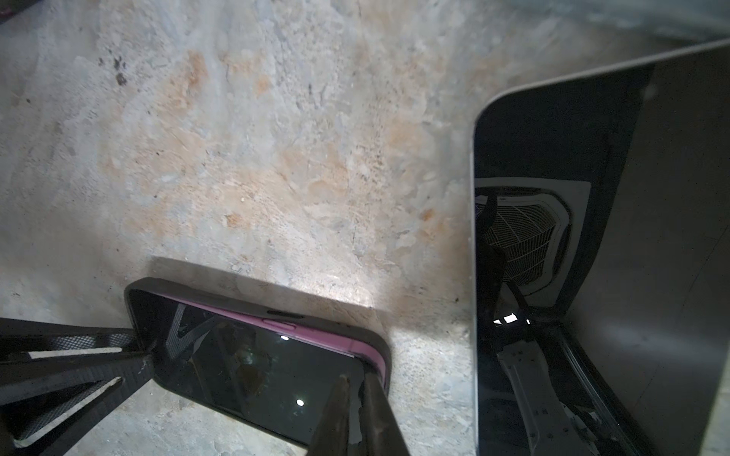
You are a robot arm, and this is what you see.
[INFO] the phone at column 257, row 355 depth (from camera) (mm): 132
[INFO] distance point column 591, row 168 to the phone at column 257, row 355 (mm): 151
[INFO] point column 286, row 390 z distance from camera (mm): 133
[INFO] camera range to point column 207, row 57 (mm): 109
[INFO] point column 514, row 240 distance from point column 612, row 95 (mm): 43
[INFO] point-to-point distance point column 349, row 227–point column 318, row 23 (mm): 72
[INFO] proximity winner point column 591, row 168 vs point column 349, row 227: point column 591, row 168
